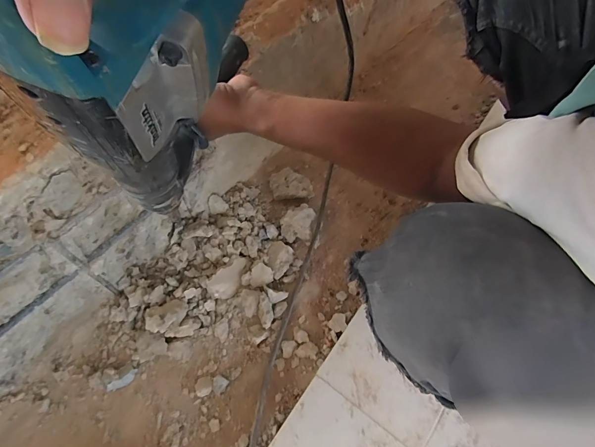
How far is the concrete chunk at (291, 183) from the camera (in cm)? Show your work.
Opposite edges: (269, 184), (312, 185)
Actual size ≈ 8.5 cm
Apparent size = √((312 − 269)² + (185 − 184)²) = 43 px
Focal length ≈ 330 px
Depth = focal length × actual size ÷ apparent size = 330 × 8.5 ÷ 43 = 65.2 cm
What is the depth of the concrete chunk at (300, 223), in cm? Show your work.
Opposite edges: (305, 203), (305, 241)
Actual size ≈ 6.9 cm
Apparent size = 241 − 203 = 38 px
Depth = focal length × actual size ÷ apparent size = 330 × 6.9 ÷ 38 = 59.9 cm
